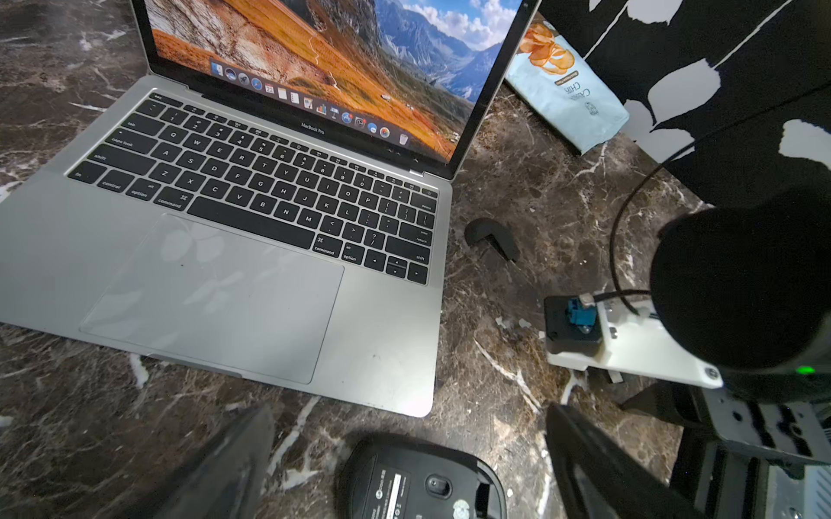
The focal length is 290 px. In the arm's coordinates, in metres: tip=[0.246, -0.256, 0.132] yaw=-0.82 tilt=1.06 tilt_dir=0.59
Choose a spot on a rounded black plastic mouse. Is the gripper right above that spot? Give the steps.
Rounded black plastic mouse: pixel (418, 485)
Where the gripper would land: (358, 433)
Gap right in the image ≈ 0.032 m
Gap up in the image ≈ -0.024 m
Image right, in the arm's axes = (cos(yaw), sin(yaw)) = (cos(-0.82), sin(-0.82)) = (0.682, -0.731)
Image up, in the arm's axes = (-sin(yaw), cos(yaw)) = (0.731, 0.682)
Move = gap right × image right + gap up × image up = 0.032 × (0.682, -0.731) + (-0.024) × (0.731, 0.682) = (0.004, -0.040) m
Target = tip + move = (0.246, -0.256) + (0.004, -0.040) = (0.250, -0.296) m
Length of the move = √(0.004² + (-0.040)²) = 0.040 m
Lined up (within 0.02 m)? 0.040 ≥ 0.02, so no
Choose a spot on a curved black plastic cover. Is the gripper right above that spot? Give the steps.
Curved black plastic cover: pixel (487, 232)
Where the gripper would land: (358, 433)
Gap right in the image ≈ 0.117 m
Gap up in the image ≈ 0.167 m
Image right, in the arm's axes = (cos(yaw), sin(yaw)) = (cos(-0.82), sin(-0.82)) = (0.682, -0.731)
Image up, in the arm's axes = (-sin(yaw), cos(yaw)) = (0.731, 0.682)
Move = gap right × image right + gap up × image up = 0.117 × (0.682, -0.731) + 0.167 × (0.731, 0.682) = (0.202, 0.028) m
Target = tip + move = (0.246, -0.256) + (0.202, 0.028) = (0.448, -0.228) m
Length of the move = √(0.202² + 0.028²) = 0.204 m
Lined up (within 0.02 m)? 0.204 ≥ 0.02, so no
